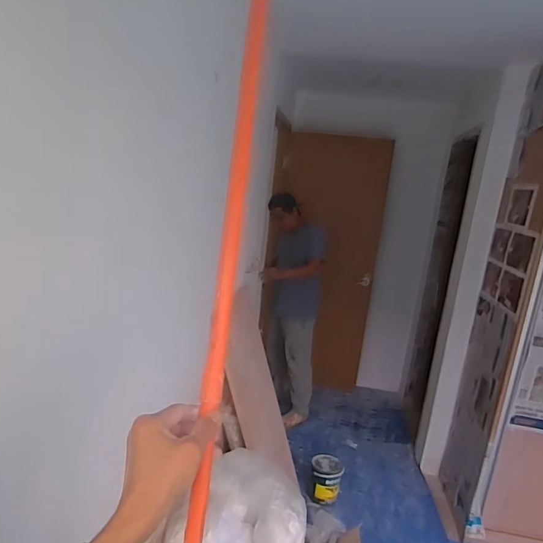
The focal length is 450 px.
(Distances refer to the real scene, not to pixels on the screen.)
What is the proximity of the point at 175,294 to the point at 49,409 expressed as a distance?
1.067 ft

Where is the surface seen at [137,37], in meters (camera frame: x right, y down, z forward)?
(-0.240, -0.415, 0.822)

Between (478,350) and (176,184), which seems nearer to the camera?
(176,184)

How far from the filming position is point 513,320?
2.12 m

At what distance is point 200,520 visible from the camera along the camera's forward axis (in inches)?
18.22

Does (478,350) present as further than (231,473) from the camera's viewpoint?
Yes

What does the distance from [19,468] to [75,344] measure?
22.1cm

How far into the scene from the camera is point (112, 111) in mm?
818

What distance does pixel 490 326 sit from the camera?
7.885ft

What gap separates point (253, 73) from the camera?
0.52m

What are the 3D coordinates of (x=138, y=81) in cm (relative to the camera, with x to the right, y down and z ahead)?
(-24.5, -34.8, 84.3)

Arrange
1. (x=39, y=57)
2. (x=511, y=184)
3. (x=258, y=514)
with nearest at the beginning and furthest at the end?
(x=39, y=57), (x=258, y=514), (x=511, y=184)

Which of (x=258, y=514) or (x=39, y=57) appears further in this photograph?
(x=258, y=514)

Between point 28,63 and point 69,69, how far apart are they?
0.228 ft

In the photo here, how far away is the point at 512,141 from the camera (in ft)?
8.05

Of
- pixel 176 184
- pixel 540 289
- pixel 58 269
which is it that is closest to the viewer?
pixel 58 269

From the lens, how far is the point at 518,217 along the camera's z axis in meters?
2.23

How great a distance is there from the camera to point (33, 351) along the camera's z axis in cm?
75.1

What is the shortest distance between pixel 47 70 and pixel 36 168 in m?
0.15

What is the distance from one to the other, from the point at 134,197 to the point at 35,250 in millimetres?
211

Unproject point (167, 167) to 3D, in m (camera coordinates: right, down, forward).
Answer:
(-0.210, -0.206, 0.909)

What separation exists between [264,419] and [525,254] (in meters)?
1.46

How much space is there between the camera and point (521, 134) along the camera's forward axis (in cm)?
240.7
